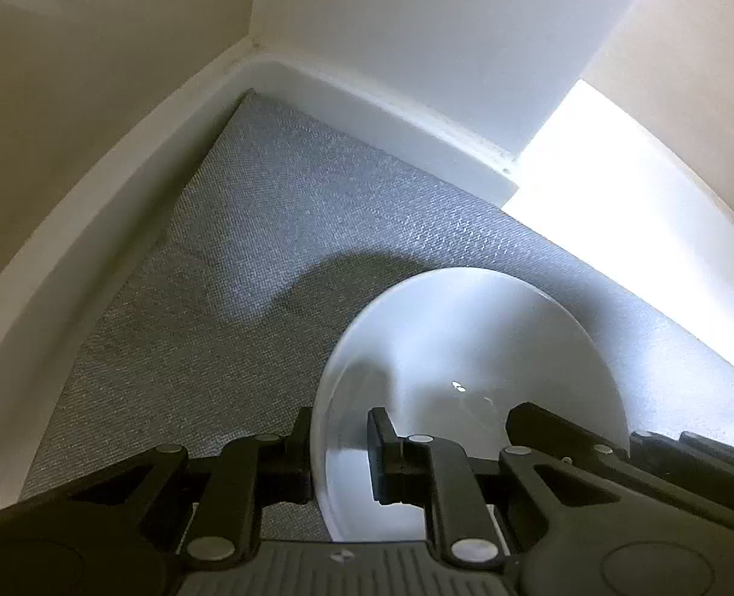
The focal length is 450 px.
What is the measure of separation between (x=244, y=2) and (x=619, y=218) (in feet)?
0.912

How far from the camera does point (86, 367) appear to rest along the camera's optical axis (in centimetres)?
13.2

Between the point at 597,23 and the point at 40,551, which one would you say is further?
the point at 597,23

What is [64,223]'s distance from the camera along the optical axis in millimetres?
108

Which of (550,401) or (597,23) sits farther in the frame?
(550,401)

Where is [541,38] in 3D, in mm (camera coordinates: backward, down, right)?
(-136, -96, 65)

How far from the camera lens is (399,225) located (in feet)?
0.634

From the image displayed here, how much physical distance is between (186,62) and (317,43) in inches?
2.35

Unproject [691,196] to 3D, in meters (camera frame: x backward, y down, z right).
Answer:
(-0.282, -0.082, 0.259)

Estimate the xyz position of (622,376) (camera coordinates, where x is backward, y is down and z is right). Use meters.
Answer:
(-0.213, 0.041, 0.139)

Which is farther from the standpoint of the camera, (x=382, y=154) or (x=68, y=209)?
(x=382, y=154)

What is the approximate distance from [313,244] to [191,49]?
9.0cm

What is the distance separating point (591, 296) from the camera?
21.9 centimetres

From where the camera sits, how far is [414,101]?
178 mm

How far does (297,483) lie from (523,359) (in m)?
0.110

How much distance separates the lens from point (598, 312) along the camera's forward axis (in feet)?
0.717

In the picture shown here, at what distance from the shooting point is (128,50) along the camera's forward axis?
0.313ft

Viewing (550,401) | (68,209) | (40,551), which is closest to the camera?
(40,551)

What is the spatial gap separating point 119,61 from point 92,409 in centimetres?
11.1

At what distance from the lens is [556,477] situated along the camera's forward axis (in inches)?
3.27

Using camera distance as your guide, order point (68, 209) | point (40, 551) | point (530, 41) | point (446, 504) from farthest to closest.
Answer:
1. point (530, 41)
2. point (68, 209)
3. point (446, 504)
4. point (40, 551)

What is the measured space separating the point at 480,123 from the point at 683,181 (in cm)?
22.2

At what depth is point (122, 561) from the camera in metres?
0.049
